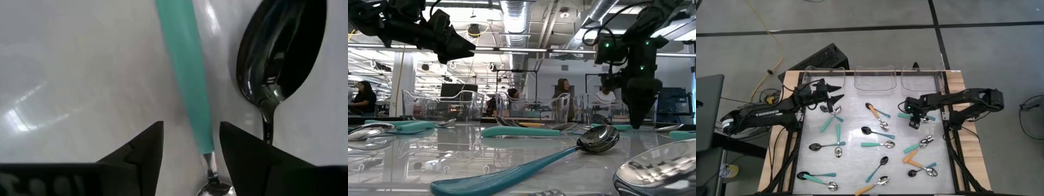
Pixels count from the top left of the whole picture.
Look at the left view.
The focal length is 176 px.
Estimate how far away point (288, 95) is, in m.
0.107
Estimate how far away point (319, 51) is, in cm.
10.7
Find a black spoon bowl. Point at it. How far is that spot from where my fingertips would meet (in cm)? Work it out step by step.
Where the fingertips would meet: pixel (192, 129), depth ~ 10.9 cm
Black spoon bowl: pixel (280, 49), depth ~ 9.6 cm
Forward = object depth - fingertip depth = 9.6 - 10.9 = -1.3 cm
Right of the fingertips ~ 4.7 cm
Down from the fingertips ~ -4.6 cm
Straight-line distance = sqrt(forward**2 + right**2 + down**2) = sqrt((-1.3)**2 + 4.7**2 + (-4.6)**2) = 6.7 cm
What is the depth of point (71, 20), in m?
0.109
